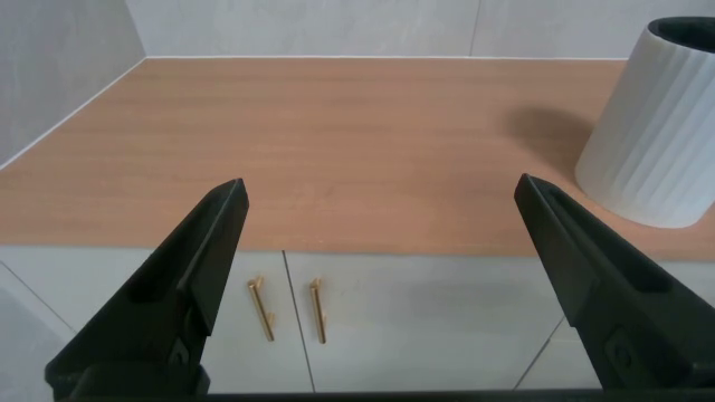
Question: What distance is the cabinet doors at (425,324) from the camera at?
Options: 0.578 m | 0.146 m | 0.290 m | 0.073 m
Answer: 0.578 m

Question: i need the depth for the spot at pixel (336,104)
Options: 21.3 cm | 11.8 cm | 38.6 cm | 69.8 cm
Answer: 69.8 cm

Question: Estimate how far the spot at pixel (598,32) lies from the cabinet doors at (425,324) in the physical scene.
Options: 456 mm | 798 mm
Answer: 798 mm

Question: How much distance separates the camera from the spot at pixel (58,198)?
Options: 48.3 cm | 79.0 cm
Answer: 48.3 cm

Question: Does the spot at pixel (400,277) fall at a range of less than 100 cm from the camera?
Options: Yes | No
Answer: Yes

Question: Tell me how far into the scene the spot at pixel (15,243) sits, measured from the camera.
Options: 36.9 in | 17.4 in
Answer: 17.4 in

